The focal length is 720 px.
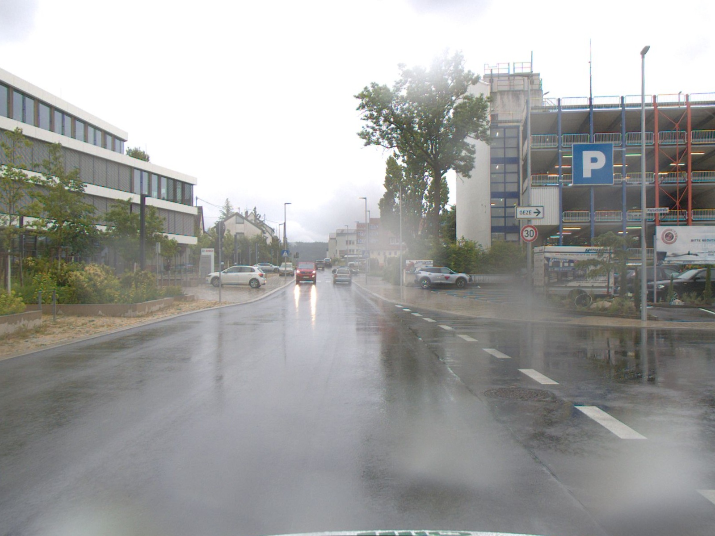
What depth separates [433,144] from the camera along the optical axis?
191 feet

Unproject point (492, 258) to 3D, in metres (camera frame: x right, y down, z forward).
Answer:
(10.84, -0.74, 57.80)

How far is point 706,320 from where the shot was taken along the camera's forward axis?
22.3 metres

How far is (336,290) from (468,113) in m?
19.8

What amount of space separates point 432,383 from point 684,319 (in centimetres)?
1583

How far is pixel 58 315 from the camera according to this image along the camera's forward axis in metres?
21.4

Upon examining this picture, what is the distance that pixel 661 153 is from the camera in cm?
6146

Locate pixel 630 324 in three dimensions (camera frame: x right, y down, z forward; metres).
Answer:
(7.78, 1.55, 20.39)

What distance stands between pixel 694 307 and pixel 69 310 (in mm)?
21490

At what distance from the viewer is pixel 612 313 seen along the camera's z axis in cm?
2262

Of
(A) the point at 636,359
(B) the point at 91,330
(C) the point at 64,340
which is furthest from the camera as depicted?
(A) the point at 636,359

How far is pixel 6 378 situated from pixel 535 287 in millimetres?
20960

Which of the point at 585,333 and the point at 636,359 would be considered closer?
the point at 636,359

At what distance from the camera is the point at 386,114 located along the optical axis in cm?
5874

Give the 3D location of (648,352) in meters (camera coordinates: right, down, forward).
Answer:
(8.94, 2.46, 21.94)

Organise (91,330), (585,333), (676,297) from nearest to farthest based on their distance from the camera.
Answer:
(91,330), (585,333), (676,297)

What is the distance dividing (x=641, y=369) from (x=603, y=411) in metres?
16.3

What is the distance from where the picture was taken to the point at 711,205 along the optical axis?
71398 millimetres

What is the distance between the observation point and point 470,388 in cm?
909

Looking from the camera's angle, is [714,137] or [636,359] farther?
[714,137]

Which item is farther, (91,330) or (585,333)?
(585,333)

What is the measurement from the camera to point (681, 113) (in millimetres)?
60327

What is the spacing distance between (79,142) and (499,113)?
4425 centimetres
